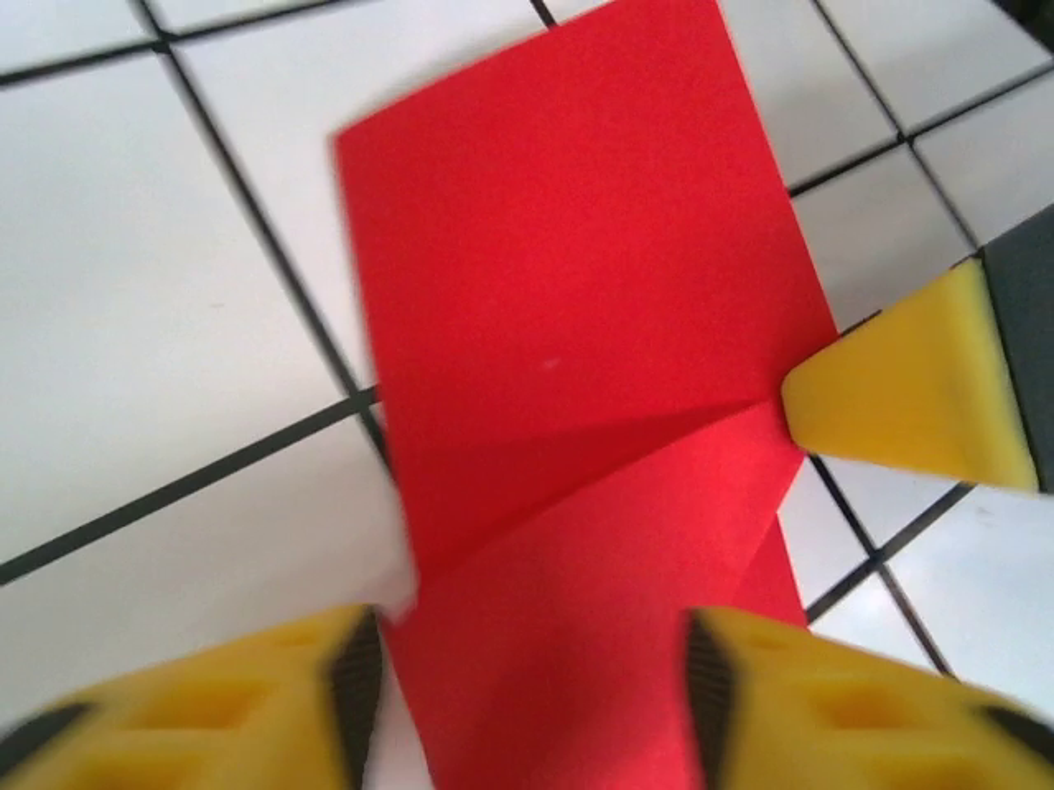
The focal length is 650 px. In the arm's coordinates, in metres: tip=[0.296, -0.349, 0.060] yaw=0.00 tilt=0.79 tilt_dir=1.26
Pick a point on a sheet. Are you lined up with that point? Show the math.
Sheet: pixel (578, 331)
Going straight down, the gripper lands at: (467, 620)
Gap right in the picture ≈ 0.026 m
Gap up in the picture ≈ 0.068 m
Picture right, in the arm's axes = (cos(yaw), sin(yaw)) = (cos(0.00), sin(0.00)) = (1.000, 0.000)
Picture up, in the arm's axes = (-sin(yaw), cos(yaw)) = (0.000, 1.000)
Move = gap right × picture right + gap up × picture up = 0.026 × (1.000, 0.000) + 0.068 × (0.000, 1.000) = (0.026, 0.068) m
Goal = tip + move = (0.296, -0.349) + (0.026, 0.068) = (0.322, -0.281) m
Distance to move = √(0.026² + 0.068²) = 0.073 m
Lined up (within 0.02 m)? 0.073 ≥ 0.02, so no
